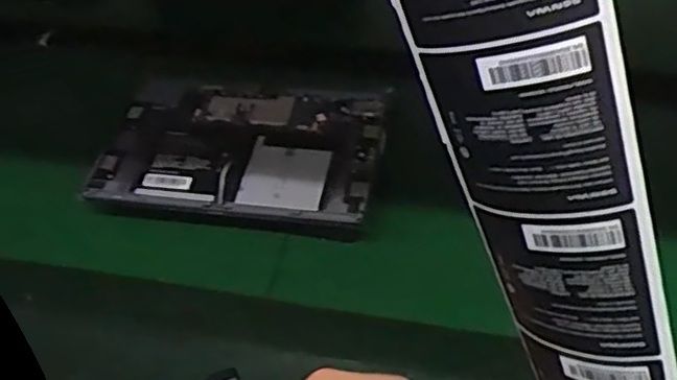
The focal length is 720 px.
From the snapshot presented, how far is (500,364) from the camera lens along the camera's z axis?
1.679ft

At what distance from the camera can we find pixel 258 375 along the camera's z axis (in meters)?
0.53

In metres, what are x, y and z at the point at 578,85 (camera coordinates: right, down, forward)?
(0.095, -0.041, 0.284)

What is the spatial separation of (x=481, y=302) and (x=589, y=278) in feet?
0.78

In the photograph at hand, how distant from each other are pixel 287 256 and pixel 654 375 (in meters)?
0.33

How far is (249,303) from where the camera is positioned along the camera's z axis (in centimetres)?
56.4

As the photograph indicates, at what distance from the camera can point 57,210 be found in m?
0.64

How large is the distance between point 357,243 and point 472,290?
0.347 feet

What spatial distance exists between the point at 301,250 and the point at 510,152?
32.5 centimetres

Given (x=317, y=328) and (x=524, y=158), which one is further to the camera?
(x=317, y=328)

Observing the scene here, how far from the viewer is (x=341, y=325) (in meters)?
0.55

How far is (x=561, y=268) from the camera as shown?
1.083 ft

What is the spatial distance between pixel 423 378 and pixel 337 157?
225 millimetres

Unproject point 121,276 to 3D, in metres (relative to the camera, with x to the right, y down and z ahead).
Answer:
(-0.182, 0.072, 0.605)

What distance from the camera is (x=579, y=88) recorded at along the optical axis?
0.933 feet

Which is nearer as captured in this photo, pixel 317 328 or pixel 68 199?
pixel 317 328

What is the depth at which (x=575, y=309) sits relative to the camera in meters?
0.34

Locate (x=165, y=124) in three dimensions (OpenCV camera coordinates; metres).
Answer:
(-0.167, -0.063, 0.695)

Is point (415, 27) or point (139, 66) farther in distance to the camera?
point (139, 66)

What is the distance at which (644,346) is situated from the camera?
1.092 ft

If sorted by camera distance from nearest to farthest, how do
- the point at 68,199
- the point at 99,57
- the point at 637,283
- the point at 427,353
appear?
1. the point at 637,283
2. the point at 427,353
3. the point at 68,199
4. the point at 99,57

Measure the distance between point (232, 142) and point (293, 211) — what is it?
0.10 meters

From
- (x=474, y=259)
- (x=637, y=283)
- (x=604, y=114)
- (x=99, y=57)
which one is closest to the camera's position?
(x=604, y=114)
